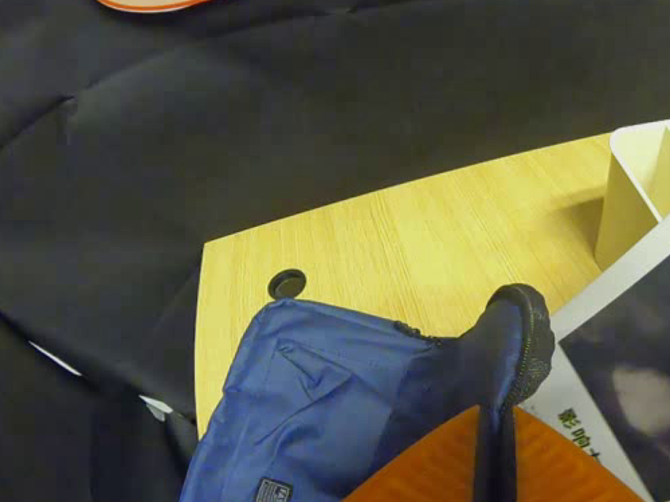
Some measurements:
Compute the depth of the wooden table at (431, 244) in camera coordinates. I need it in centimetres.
58.7 centimetres
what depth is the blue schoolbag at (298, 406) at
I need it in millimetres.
360 millimetres
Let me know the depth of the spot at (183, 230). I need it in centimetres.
67.0 centimetres
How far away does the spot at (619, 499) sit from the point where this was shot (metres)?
0.067 metres
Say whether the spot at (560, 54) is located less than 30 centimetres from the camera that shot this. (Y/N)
N
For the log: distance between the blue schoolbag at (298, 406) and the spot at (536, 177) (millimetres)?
520 millimetres
